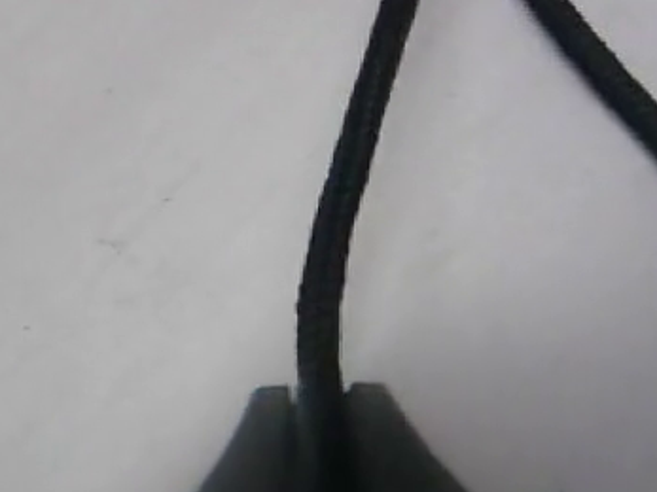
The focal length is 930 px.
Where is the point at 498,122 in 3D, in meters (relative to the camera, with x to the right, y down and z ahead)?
(0.032, -0.023, 0.176)

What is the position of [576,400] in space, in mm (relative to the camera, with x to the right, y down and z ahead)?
(44, 27, 166)

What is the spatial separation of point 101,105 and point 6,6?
0.100ft

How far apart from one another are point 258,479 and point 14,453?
104 mm

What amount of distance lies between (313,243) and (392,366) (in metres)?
0.028

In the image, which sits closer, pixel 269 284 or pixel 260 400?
pixel 260 400

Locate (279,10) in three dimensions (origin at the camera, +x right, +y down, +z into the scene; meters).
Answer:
(-0.010, -0.047, 0.186)

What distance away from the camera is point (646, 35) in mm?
175

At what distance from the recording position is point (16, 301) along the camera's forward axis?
183 millimetres

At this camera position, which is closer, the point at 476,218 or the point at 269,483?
the point at 269,483

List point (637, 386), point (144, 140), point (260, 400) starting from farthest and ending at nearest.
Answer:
point (144, 140) → point (637, 386) → point (260, 400)

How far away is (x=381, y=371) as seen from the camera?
17.2cm

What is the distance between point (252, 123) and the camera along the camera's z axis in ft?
0.601

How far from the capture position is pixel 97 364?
179 mm

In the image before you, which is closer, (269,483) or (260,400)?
(269,483)

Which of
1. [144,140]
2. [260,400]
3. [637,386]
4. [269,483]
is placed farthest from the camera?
[144,140]

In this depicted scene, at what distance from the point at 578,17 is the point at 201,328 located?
9.2 cm

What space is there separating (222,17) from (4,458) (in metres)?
0.096

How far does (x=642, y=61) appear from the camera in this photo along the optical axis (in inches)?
6.87

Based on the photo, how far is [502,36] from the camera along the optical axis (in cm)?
17.9

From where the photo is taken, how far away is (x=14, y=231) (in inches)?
7.31

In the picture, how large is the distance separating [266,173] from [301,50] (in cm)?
2.6

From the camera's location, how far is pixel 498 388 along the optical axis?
168 millimetres
